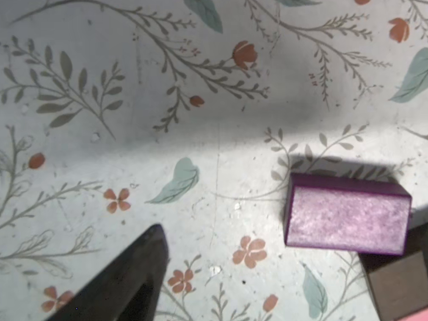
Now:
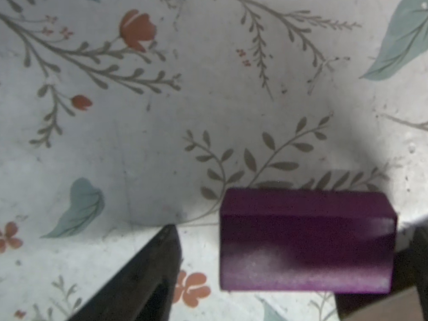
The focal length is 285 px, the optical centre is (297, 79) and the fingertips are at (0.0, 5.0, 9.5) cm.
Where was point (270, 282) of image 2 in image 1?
[321, 242]
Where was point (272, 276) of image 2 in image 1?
[324, 238]
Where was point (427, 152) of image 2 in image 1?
out of view
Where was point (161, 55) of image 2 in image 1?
[258, 73]
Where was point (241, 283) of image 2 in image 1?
[301, 241]
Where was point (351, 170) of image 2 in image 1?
[377, 165]
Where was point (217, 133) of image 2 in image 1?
[288, 131]
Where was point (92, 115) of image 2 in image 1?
[202, 110]
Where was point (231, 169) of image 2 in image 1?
[294, 158]
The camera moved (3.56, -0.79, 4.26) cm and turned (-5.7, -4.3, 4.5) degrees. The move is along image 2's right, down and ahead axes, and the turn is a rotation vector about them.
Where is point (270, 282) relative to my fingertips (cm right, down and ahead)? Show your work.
Same point in image 1: (321, 242)
Lens distortion: small
Without the rotation = (321, 242) rotated by (5.7, 4.3, -4.5) degrees = (352, 205)
Shift in x = 352 - 270 = 82 px
Pixels from centre = 352 - 297 = 55 px
Depth = (focal length * move right - pixels from centre * move ahead) / shift = (285 * 3.56 - 55 * 4.26) / 82 = (1014.6 - 234.3) / 82 = 780.3 / 82 = 9.5 cm
Right of the camera ~ -0.9 cm
Down from the camera ~ 6.3 cm
Offset = (right, down, depth) - fingertips = (-0.9, 6.3, 9.5) - (0.0, 5.0, 9.5) = (-0.9, 1.3, 0.0) cm
Between the fingers? maybe
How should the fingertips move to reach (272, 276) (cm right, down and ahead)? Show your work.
Same point in image 1: (324, 238)
Lens distortion: small
Without the rotation = (324, 238) rotated by (5.7, 4.3, -4.5) degrees = (355, 201)
Shift in x = 355 - 272 = 83 px
Pixels from centre = 355 - 297 = 58 px
Depth = (focal length * move right - pixels from centre * move ahead) / shift = (285 * 3.56 - 58 * 4.26) / 83 = (1014.6 - 247.08) / 83 = 767.52 / 83 = 9.2 cm
Right of the camera ~ -0.8 cm
Down from the camera ~ 6.0 cm
Offset = (right, down, depth) - fingertips = (-0.8, 6.0, 9.2) - (0.0, 5.0, 9.5) = (-0.8, 1.0, -0.3) cm
Between the fingers? yes
